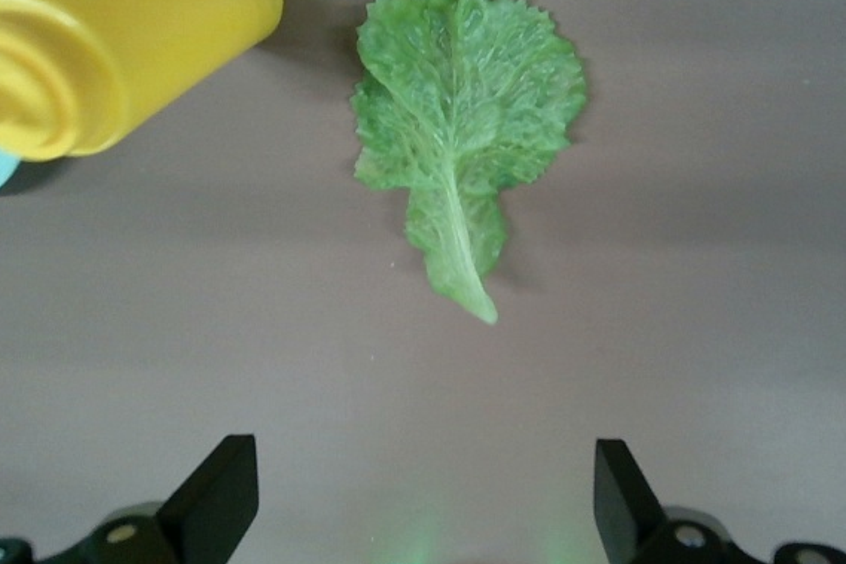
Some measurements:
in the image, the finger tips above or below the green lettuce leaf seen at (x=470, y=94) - Below
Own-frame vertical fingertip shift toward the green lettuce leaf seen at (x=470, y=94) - Up
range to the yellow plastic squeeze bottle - 0.16 m
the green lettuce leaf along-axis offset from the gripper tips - 0.13 m
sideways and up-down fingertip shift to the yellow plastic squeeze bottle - 0.09 m to the left, 0.11 m up
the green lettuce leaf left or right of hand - Right
